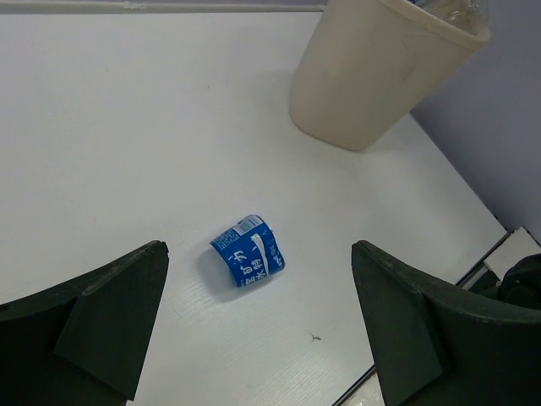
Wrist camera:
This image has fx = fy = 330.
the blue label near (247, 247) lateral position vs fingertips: left: 2 centimeters
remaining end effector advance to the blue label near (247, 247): 12 centimeters
